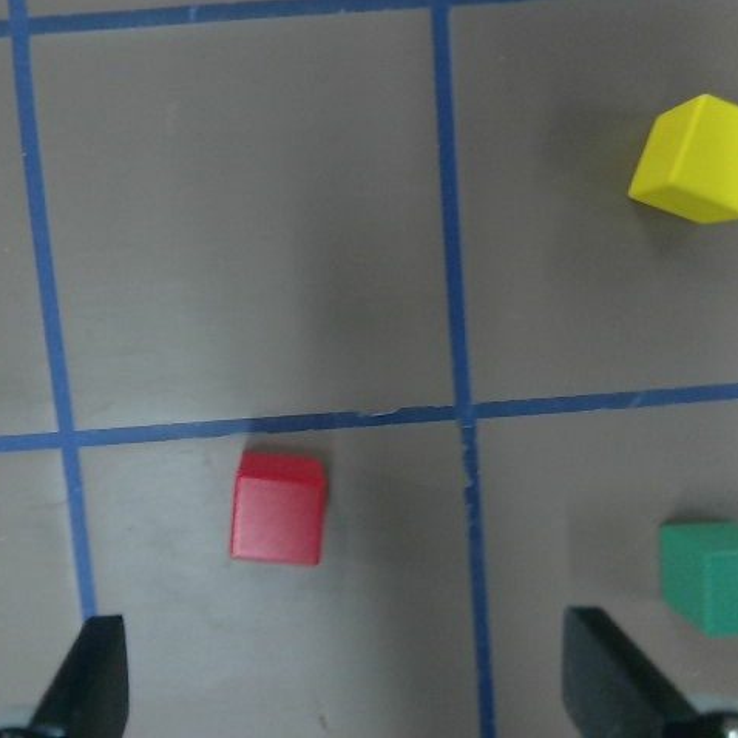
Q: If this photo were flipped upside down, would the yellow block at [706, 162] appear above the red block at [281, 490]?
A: no
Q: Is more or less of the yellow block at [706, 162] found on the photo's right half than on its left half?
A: more
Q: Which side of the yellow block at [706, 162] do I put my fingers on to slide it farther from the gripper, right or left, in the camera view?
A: left
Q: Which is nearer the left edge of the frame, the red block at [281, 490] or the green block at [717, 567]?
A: the red block
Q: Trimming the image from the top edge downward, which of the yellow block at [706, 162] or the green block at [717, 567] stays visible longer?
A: the green block
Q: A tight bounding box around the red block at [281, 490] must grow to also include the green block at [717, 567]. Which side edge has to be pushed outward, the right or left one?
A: right
